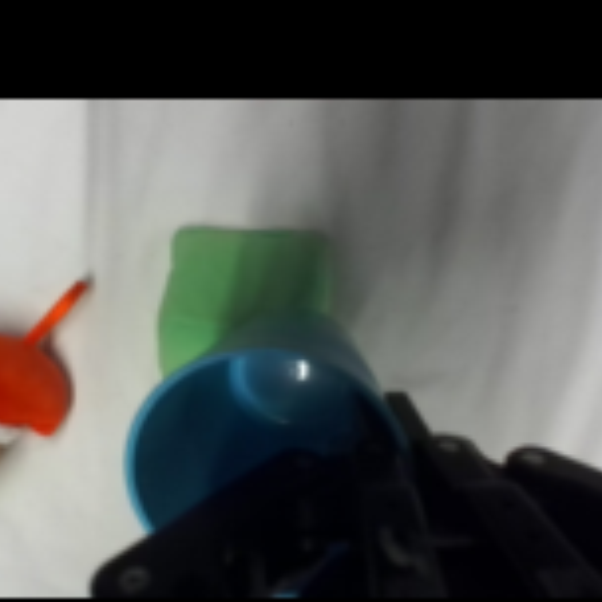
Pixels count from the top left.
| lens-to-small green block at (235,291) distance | 23.1 centimeters |
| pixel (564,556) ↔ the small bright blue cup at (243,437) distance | 12.6 centimeters |
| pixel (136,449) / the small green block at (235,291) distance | 11.6 centimeters |
